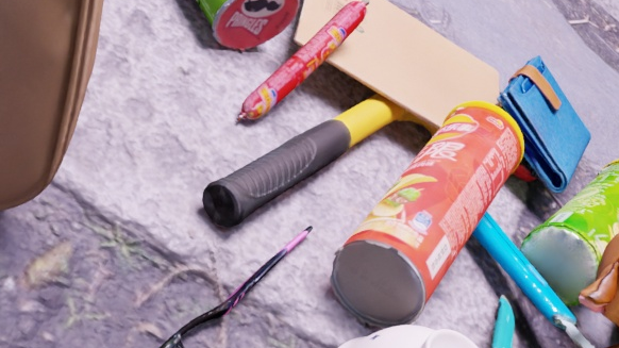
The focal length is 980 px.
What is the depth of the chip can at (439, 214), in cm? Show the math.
Edge pixels: (497, 105), (355, 317)
Physical size across the line of sight: about 18.7 cm
Size in pixels = sqrt((497 - 355)^2 + (317 - 105)^2) = 255 px
Depth = focal length * physical size / size in pixels = 980 * 18.7 / 255 = 71.9 cm
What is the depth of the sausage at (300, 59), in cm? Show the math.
Edge pixels: (240, 121), (367, 2)
Physical size across the line of sight: about 13.3 cm
Size in pixels = sqrt((367 - 240)^2 + (121 - 2)^2) = 174 px
Depth = focal length * physical size / size in pixels = 980 * 13.3 / 174 = 74.9 cm
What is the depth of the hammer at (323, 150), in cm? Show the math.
Edge pixels: (206, 214), (397, 107)
Physical size across the line of sight: about 16.8 cm
Size in pixels = sqrt((397 - 206)^2 + (214 - 107)^2) = 219 px
Depth = focal length * physical size / size in pixels = 980 * 16.8 / 219 = 75.2 cm
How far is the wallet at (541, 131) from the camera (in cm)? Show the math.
Edge pixels: (510, 79), (572, 175)
Physical size across the line of sight: about 10.8 cm
Size in pixels = sqrt((572 - 510)^2 + (175 - 79)^2) = 114 px
Depth = focal length * physical size / size in pixels = 980 * 10.8 / 114 = 92.8 cm
